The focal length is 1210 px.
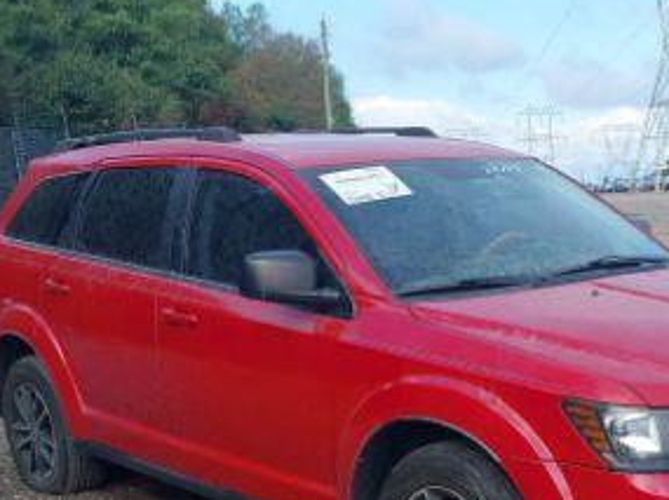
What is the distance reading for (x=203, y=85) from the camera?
4498 centimetres

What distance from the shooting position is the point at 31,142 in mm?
25613

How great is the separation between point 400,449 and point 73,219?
2.50 meters

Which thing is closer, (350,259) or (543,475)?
(543,475)

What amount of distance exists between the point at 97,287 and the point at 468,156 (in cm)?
178

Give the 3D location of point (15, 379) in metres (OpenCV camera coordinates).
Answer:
(-1.61, 0.66, 6.35)

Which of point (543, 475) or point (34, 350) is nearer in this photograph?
point (543, 475)

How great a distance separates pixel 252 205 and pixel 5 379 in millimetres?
2281

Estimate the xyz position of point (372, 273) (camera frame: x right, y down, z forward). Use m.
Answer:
(0.14, 0.08, 4.34)

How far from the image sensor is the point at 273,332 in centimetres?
456

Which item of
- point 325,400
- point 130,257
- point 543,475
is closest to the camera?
point 543,475

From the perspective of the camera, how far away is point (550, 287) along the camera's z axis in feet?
14.3

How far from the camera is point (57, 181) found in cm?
630

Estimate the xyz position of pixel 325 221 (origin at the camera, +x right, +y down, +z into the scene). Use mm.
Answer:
(-31, -103, 4569)

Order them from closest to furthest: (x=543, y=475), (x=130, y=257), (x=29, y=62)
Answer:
(x=543, y=475) → (x=130, y=257) → (x=29, y=62)

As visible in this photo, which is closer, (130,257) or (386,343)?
(386,343)

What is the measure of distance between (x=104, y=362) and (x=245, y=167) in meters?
1.23

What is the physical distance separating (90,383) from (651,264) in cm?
262

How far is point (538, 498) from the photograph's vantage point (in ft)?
11.6

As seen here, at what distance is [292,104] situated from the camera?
211ft

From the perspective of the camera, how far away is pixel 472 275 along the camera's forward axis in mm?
4426

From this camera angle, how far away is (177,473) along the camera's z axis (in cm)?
519

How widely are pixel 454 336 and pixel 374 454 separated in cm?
55
